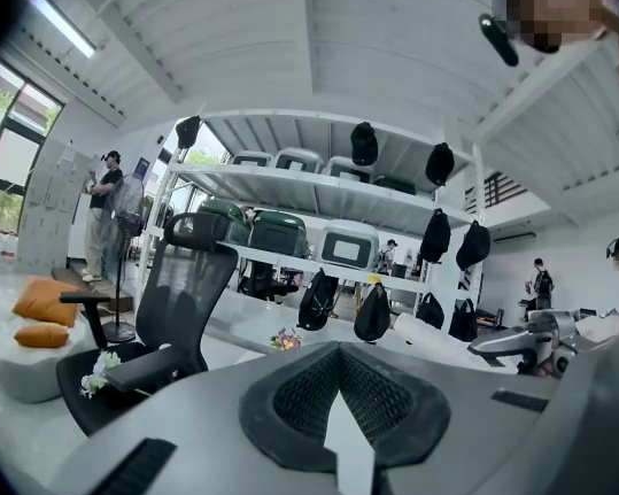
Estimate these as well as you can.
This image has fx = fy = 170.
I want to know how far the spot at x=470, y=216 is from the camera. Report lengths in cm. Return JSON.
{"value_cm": 71.2}
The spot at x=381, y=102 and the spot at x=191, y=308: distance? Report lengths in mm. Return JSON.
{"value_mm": 2379}
